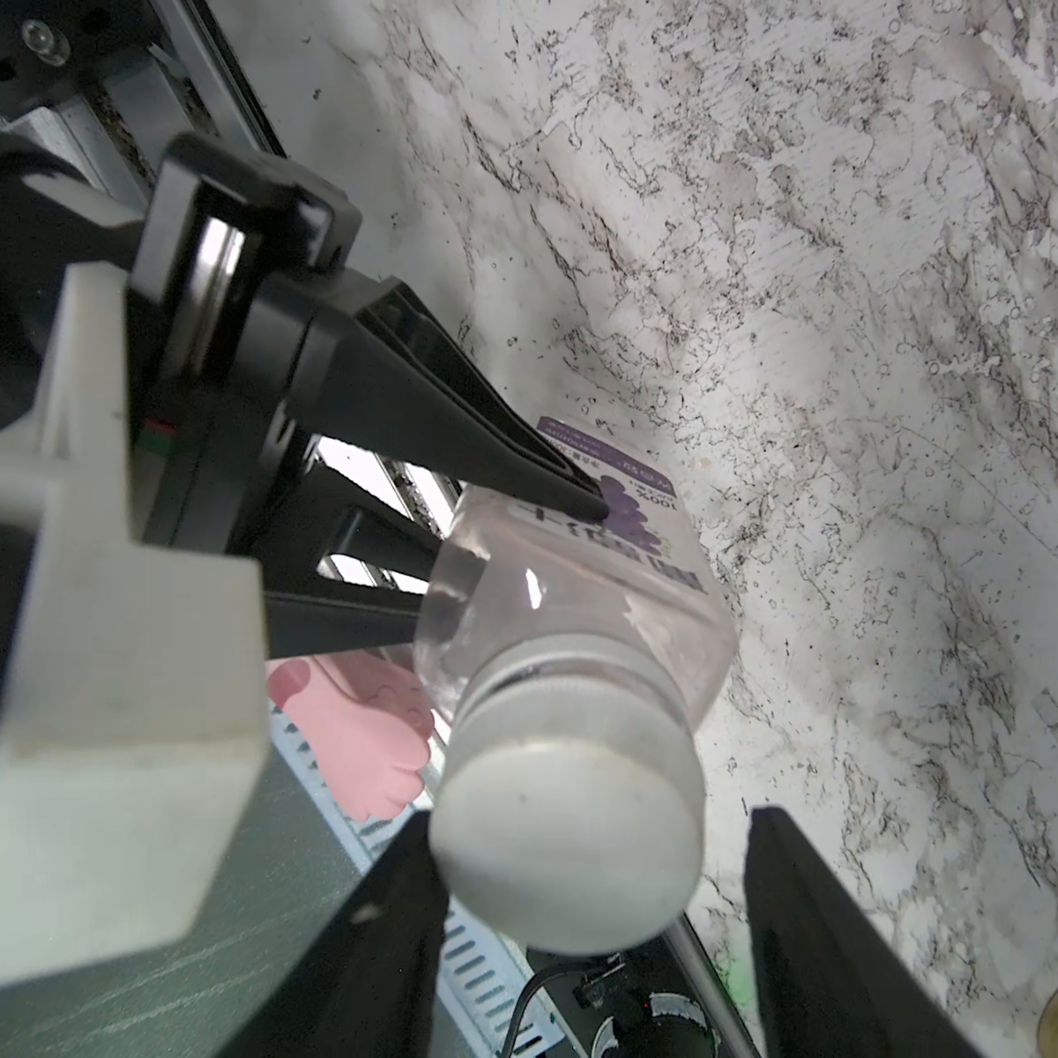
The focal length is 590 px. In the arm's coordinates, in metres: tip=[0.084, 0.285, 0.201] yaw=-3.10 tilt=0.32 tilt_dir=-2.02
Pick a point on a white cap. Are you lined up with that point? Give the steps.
White cap: at (569, 843)
Going straight down, the gripper lands at: (610, 851)
Error right in the picture ≈ -0.008 m
Error up in the picture ≈ 0.009 m
Picture right, in the arm's axes = (cos(yaw), sin(yaw)) = (cos(-3.10), sin(-3.10)) = (-0.999, -0.042)
Picture up, in the arm's axes = (-sin(yaw), cos(yaw)) = (0.042, -0.999)
Move = error right × picture right + error up × picture up = -0.008 × (-0.999, -0.042) + 0.009 × (0.042, -0.999) = (0.008, -0.009) m
Target = tip + move = (0.084, 0.285) + (0.008, -0.009) = (0.092, 0.276) m
Length of the move = √(0.008² + (-0.009)²) = 0.012 m
Lined up (within 0.02 m)? 0.012 < 0.02, so yes
